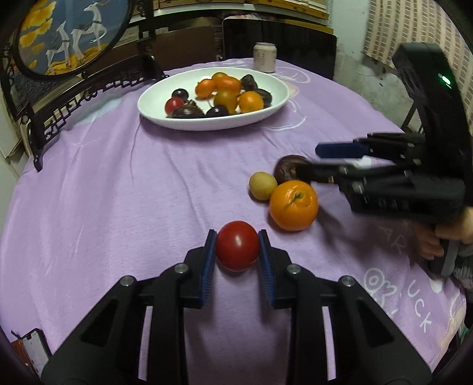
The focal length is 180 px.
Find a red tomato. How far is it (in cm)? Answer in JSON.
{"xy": [237, 245], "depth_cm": 10.2}
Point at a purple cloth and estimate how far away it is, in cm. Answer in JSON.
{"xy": [118, 192], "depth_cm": 16.6}
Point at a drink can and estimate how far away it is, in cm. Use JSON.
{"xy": [265, 61], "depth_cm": 40.9}
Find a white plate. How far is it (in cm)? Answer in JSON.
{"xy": [153, 99], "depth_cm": 27.3}
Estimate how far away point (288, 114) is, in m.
0.271
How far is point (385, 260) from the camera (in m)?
0.120
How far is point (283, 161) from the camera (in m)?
0.172
